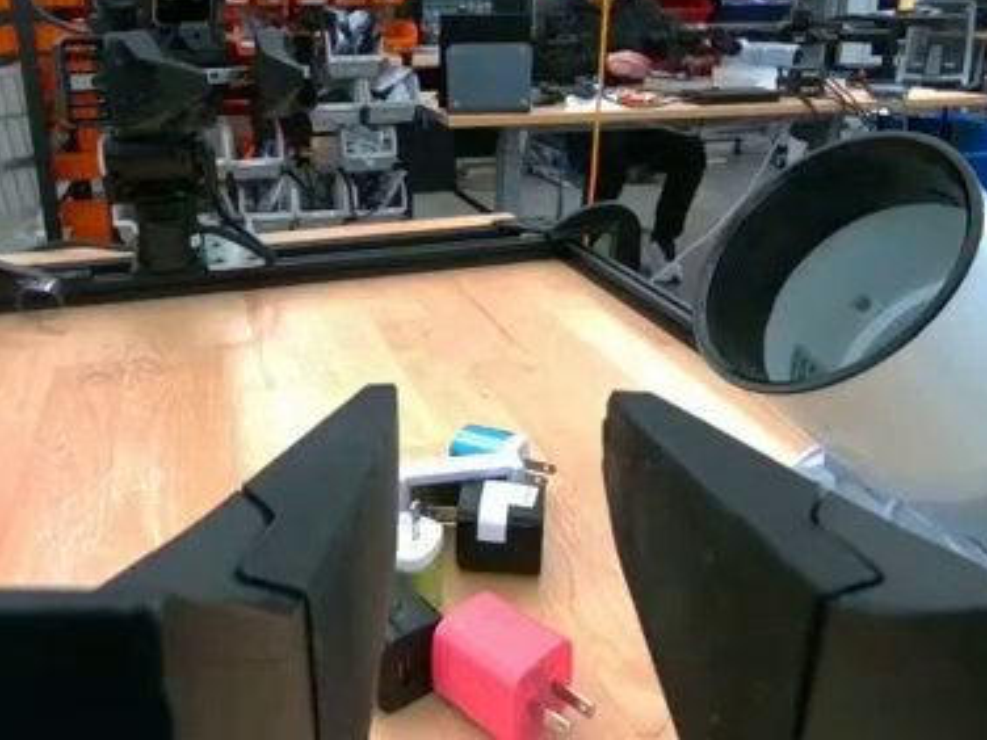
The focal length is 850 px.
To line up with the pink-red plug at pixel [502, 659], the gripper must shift right.
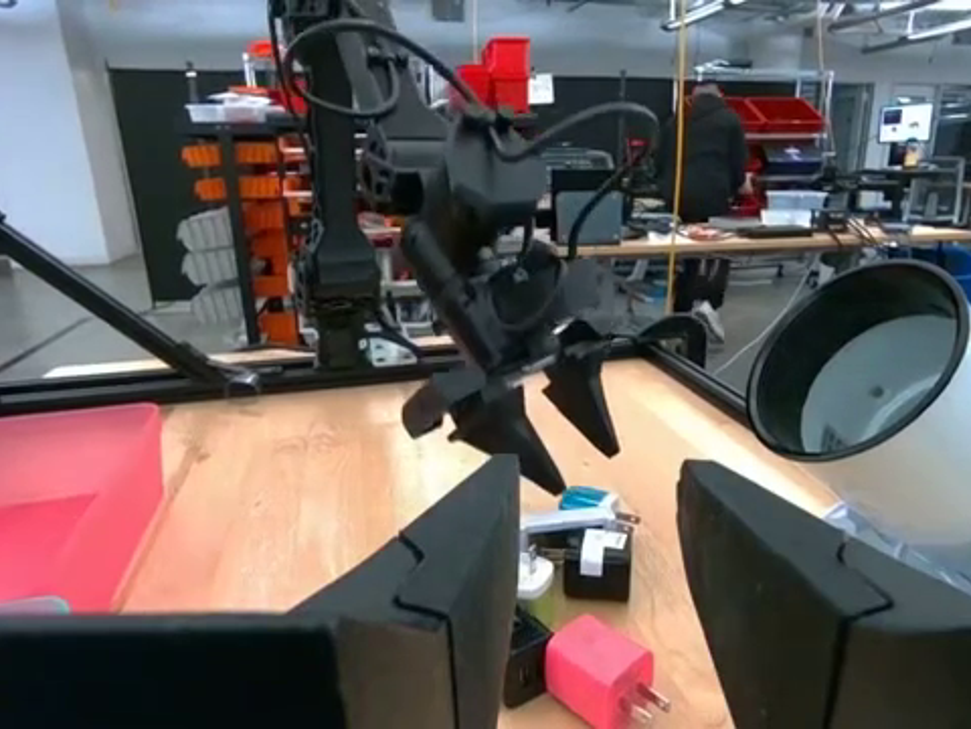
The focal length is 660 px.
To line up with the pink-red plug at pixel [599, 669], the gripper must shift right.
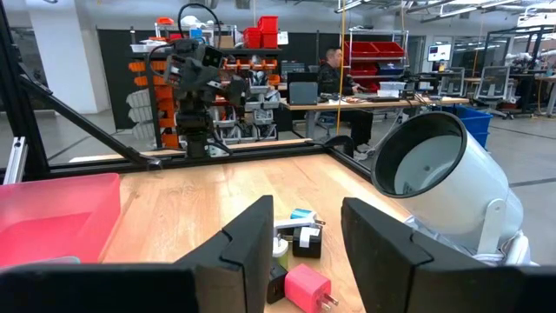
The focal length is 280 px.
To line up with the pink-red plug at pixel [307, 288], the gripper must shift right.
